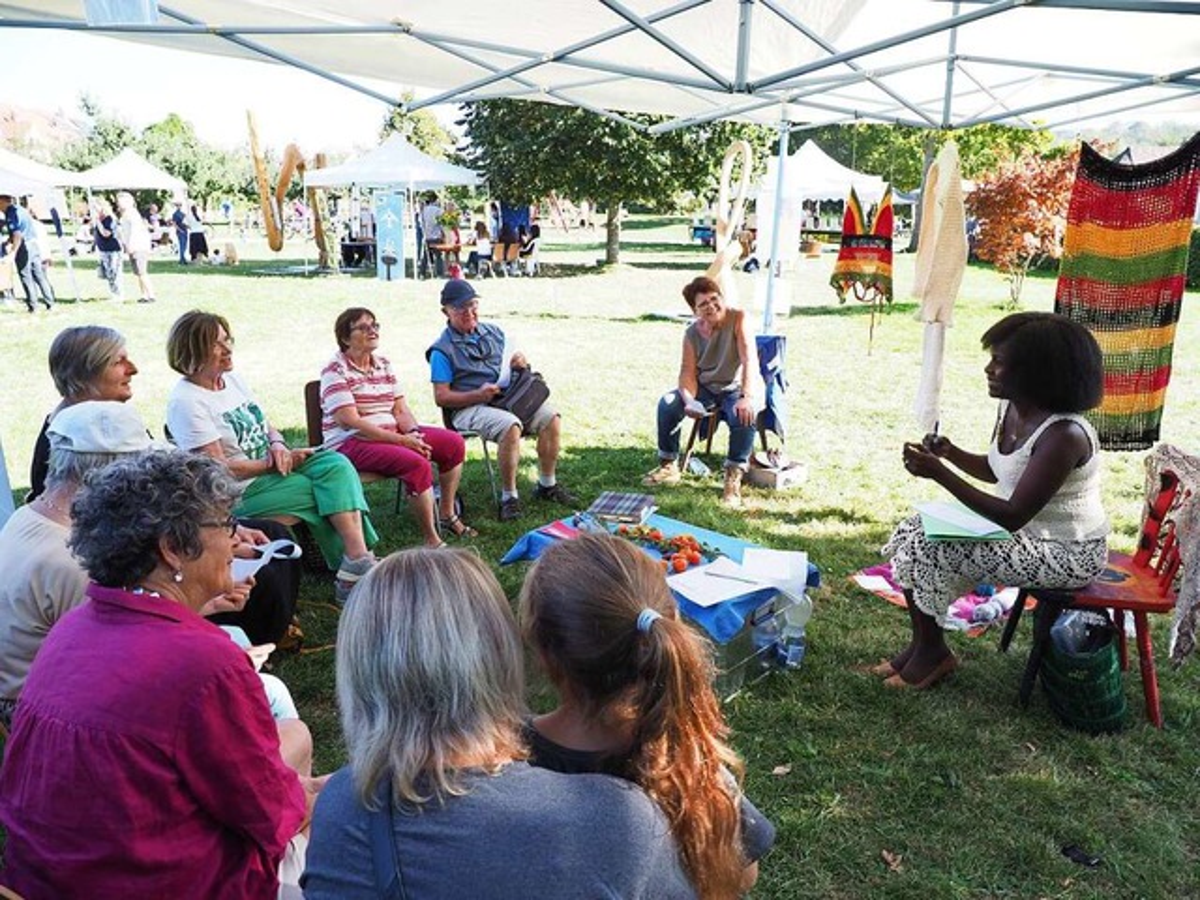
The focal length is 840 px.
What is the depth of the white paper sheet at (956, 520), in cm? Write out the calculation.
Edge pixels: (924, 530), (1008, 532)
True span ≈ 32.1 cm
Span in pixels = √((1008 − 924)² + (532 − 530)²) = 84 px
Distance = focal length × true span ÷ span in pixels = 840 × 32.1 ÷ 84 = 321.0 cm
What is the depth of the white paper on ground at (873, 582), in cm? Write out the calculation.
Edge pixels: (854, 581), (890, 584)
True span ≈ 18.3 cm
Span in pixels = √((890 − 854)² + (584 − 581)²) = 36 px
Distance = focal length × true span ÷ span in pixels = 840 × 18.3 ÷ 36 = 427.0 cm
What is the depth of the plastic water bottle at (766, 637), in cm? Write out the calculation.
Edge pixels: (771, 604), (769, 669)
True span ≈ 27.0 cm
Span in pixels = √((771 − 769)² + (669 − 604)²) = 65 px
Distance = focal length × true span ÷ span in pixels = 840 × 27.0 ÷ 65 = 348.9 cm
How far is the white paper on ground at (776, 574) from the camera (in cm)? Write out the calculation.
Edge pixels: (741, 567), (808, 567)
True span ≈ 27.1 cm
Span in pixels = 808 − 741 = 67 px
Distance = focal length × true span ÷ span in pixels = 840 × 27.1 ÷ 67 = 339.8 cm
